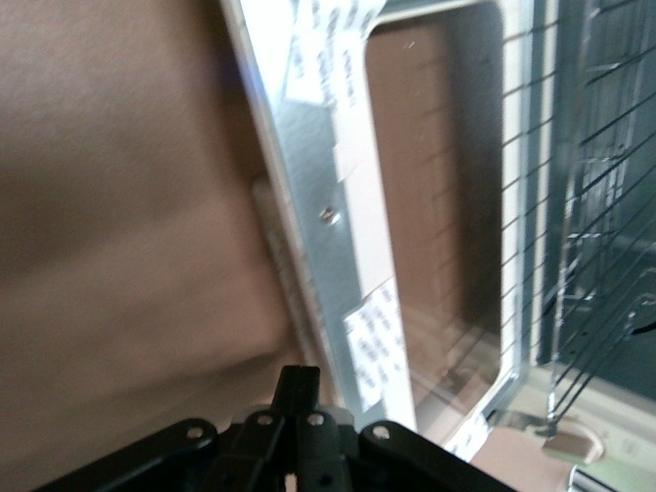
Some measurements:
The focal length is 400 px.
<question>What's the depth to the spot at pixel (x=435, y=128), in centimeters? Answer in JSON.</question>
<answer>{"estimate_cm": 21.0}</answer>
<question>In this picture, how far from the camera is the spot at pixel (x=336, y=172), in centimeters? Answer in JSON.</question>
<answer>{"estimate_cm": 12.0}</answer>
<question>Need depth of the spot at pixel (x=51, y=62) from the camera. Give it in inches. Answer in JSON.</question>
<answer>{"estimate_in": 3.9}</answer>
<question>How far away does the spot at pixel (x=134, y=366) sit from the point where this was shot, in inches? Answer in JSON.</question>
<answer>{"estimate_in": 5.1}</answer>
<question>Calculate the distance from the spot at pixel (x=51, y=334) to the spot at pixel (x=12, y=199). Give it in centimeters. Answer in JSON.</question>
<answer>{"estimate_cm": 3.9}</answer>
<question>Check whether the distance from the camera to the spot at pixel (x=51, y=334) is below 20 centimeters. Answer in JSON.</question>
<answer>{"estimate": true}</answer>
